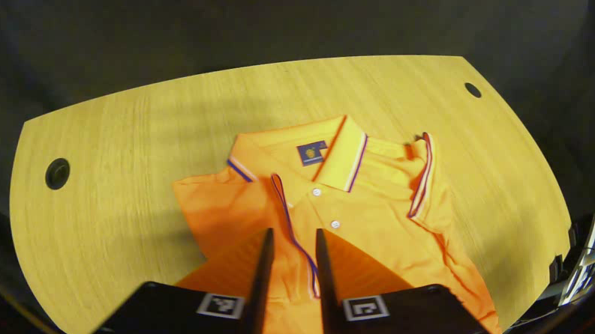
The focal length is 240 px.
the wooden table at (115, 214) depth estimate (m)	0.274
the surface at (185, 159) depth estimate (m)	0.330
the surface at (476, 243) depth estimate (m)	0.304
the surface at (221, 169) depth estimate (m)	0.326
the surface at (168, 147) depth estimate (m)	0.335
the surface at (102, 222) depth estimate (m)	0.263
